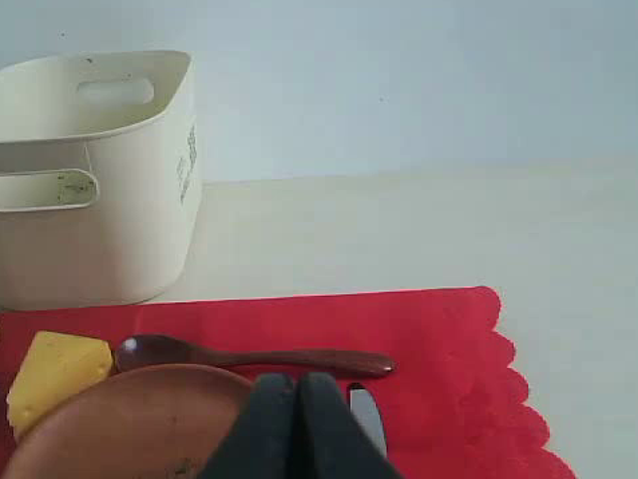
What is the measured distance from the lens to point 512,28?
24.96 inches

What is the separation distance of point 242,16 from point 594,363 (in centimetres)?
42.5

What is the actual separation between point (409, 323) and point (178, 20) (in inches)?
14.60

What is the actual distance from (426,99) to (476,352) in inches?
12.55

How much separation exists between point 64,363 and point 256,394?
32.5cm

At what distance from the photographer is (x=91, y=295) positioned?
49.0 cm

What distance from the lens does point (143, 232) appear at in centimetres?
47.5

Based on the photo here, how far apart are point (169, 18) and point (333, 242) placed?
0.266 m

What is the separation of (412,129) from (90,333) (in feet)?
1.261

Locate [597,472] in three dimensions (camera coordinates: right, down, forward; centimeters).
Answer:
(14.3, 12.1, 35.1)

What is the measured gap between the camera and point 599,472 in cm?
35.1

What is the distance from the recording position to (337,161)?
0.694m

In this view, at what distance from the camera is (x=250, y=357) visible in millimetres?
422

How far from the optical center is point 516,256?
540 millimetres

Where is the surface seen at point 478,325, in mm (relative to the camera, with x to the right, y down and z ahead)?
(104, 57, 439)

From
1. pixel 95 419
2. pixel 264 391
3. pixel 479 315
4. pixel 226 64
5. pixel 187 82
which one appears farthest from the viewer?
pixel 226 64

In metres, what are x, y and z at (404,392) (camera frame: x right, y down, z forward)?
(0.051, 0.092, 0.400)

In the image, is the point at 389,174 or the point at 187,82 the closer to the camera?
the point at 187,82

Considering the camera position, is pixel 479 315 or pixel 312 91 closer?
pixel 479 315

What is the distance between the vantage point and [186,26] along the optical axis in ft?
2.043

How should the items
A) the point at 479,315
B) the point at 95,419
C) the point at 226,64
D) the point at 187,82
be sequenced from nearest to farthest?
the point at 95,419 < the point at 479,315 < the point at 187,82 < the point at 226,64

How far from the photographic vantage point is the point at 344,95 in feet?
2.165

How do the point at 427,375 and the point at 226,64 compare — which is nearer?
the point at 427,375
